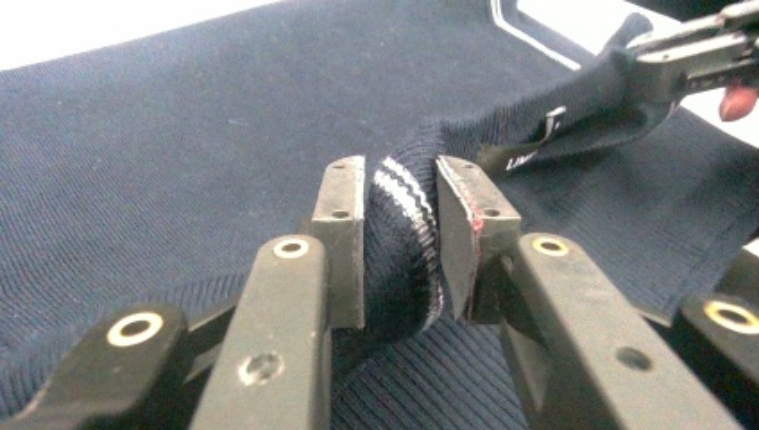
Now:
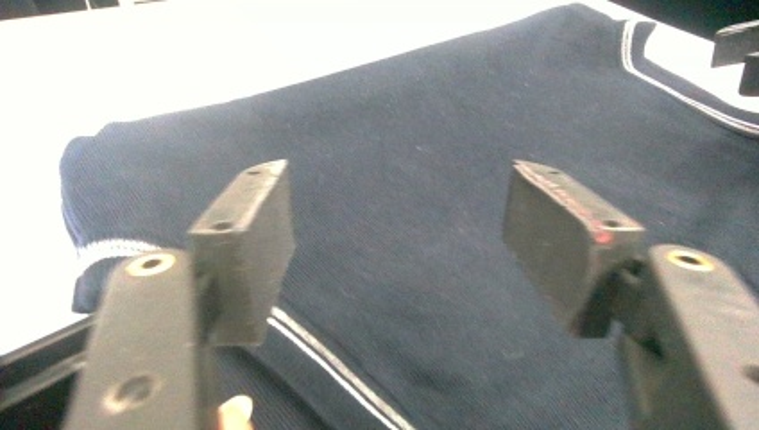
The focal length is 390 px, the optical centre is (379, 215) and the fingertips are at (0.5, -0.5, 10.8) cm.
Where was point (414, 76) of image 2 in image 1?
[238, 39]
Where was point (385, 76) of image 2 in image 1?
[200, 40]
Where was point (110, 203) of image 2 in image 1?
out of view
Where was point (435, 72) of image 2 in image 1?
[267, 34]
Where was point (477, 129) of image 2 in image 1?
[308, 96]
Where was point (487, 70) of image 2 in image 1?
[335, 30]
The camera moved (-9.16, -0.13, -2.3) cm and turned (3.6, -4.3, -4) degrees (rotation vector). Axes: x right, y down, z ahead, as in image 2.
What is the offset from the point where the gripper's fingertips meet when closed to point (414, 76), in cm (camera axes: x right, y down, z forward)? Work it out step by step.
In image 1: (238, 39)
Lens distortion: small
Without the rotation = (238, 39) rotated by (-3.6, 4.3, 4) degrees = (284, 63)
Shift in x = 284 - 414 = -130 px
Pixels from centre = 284 - 379 = -95 px
Depth = (focal length * move right - pixels from centre * move ahead) / shift = (390 * (-9.16) - (-95) * (-2.3)) / (-130) = (-3572.4 - 218.5) / (-130) = -3790.9 / (-130) = 29.2 cm
Right of the camera = (x - centre x) * depth / focal length = (414 - 379) * 29.2 / 390 = 2.6 cm
Down from the camera = (y - centre y) * depth / focal length = (76 - 215) * 29.2 / 390 = -10.4 cm
From the fingertips = (right, down, depth) - fingertips = (2.6, -10.4, 29.2) - (0.5, -0.5, 10.8) = (2.1, -9.9, 18.4) cm
Is that point where the fingertips would close? no
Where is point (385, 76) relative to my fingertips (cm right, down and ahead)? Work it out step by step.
In image 1: (200, 40)
Lens distortion: small
Without the rotation = (200, 40) rotated by (-3.6, 4.3, 4) degrees = (249, 63)
Shift in x = 249 - 385 = -136 px
Pixels from centre = 249 - 379 = -130 px
Depth = (focal length * move right - pixels from centre * move ahead) / shift = (390 * (-9.16) - (-130) * (-2.3)) / (-136) = (-3572.4 - 299) / (-136) = -3871.4 / (-136) = 28.5 cm
Right of the camera = (x - centre x) * depth / focal length = (385 - 379) * 28.5 / 390 = 0.4 cm
Down from the camera = (y - centre y) * depth / focal length = (76 - 215) * 28.5 / 390 = -10.2 cm
From the fingertips = (right, down, depth) - fingertips = (0.4, -10.2, 28.5) - (0.5, -0.5, 10.8) = (-0.1, -9.7, 17.7) cm
Is that point where the fingertips would close? no
